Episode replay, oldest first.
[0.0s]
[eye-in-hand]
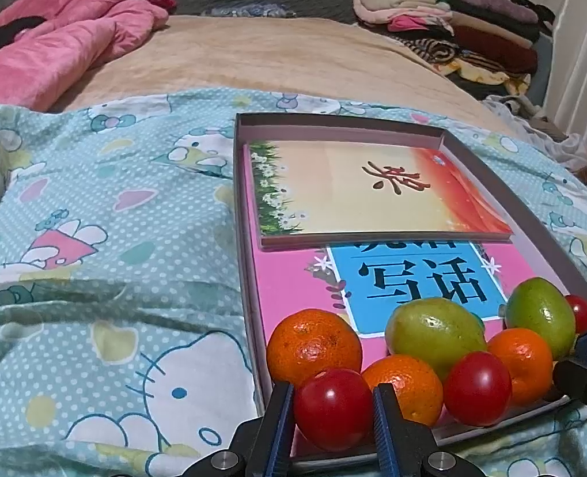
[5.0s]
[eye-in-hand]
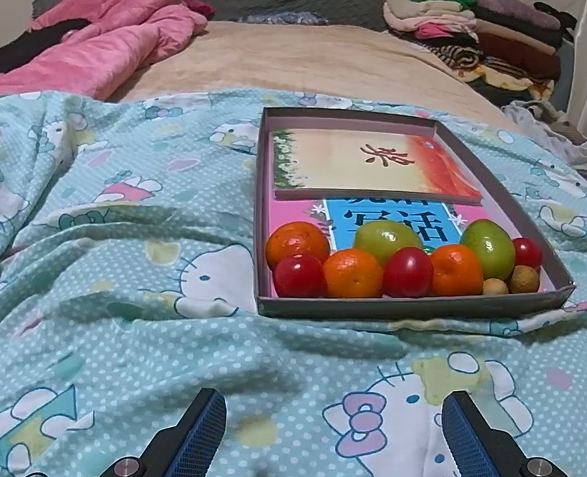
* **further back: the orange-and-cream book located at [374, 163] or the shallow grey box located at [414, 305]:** The orange-and-cream book
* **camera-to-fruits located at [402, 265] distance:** 187 millimetres
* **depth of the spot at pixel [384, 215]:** 294 millimetres
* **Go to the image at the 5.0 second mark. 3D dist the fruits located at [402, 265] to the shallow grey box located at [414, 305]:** 24 millimetres
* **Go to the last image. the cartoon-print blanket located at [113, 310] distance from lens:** 194 millimetres
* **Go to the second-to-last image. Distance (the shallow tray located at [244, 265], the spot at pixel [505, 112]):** 1502 millimetres
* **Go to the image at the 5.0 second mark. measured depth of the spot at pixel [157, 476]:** 66 millimetres
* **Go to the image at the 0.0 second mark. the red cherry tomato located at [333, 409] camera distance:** 100 millimetres
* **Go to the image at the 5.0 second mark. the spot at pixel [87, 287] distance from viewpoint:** 225 millimetres
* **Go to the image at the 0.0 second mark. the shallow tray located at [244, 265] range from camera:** 171 millimetres
